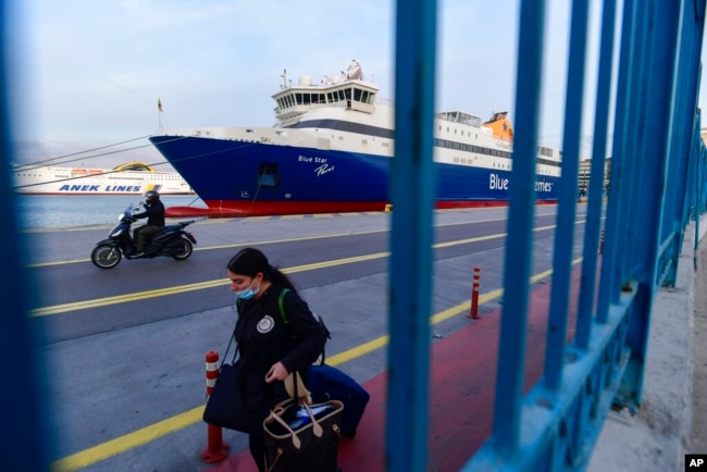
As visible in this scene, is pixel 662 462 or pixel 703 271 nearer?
pixel 662 462

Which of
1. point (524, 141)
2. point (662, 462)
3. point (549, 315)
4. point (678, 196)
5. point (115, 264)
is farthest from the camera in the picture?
point (115, 264)

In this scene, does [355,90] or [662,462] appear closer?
[662,462]

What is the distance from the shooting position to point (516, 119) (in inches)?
36.7

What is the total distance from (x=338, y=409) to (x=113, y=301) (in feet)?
14.9

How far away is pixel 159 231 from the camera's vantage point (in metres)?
7.67

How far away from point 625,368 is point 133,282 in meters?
6.54

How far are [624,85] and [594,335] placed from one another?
3.44 feet

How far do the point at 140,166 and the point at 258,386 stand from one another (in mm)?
12624

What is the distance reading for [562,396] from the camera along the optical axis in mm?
1261

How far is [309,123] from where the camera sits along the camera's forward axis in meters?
21.1

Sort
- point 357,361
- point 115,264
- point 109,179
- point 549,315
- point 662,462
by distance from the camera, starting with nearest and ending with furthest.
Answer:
point 549,315
point 662,462
point 357,361
point 115,264
point 109,179

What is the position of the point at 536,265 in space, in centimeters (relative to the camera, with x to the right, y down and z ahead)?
(404, 66, 860)

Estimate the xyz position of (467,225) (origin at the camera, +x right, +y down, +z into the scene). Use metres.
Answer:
(4.41, -0.40, 15.14)

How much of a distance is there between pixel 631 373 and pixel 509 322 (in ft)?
7.88

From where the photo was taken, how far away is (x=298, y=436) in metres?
1.95

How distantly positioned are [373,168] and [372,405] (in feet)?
59.8

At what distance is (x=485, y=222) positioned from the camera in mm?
16516

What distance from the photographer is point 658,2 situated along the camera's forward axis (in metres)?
2.41

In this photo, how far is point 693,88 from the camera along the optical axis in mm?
3959

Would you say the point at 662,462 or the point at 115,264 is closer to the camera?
the point at 662,462

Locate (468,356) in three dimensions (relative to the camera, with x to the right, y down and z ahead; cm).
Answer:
(117, 123, 399)

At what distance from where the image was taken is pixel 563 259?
48.0 inches
